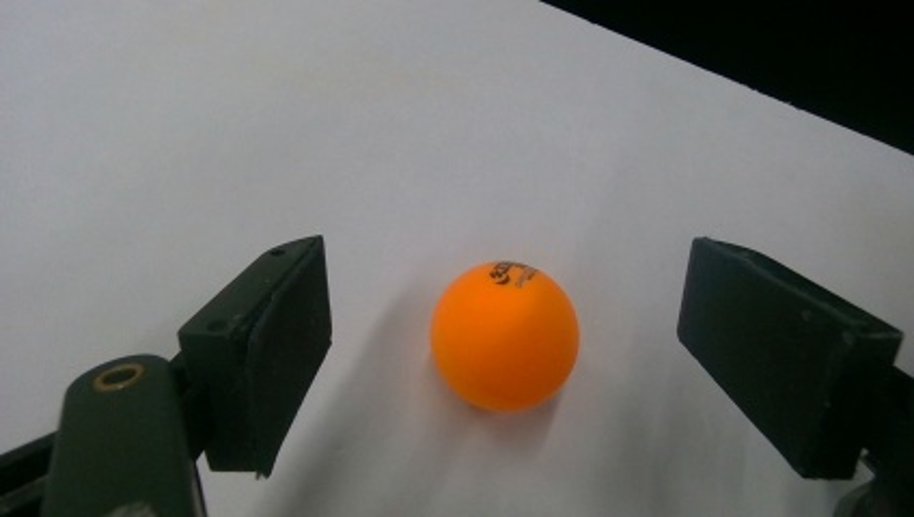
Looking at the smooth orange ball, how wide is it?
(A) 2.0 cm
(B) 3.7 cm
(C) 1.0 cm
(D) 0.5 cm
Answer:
(B) 3.7 cm
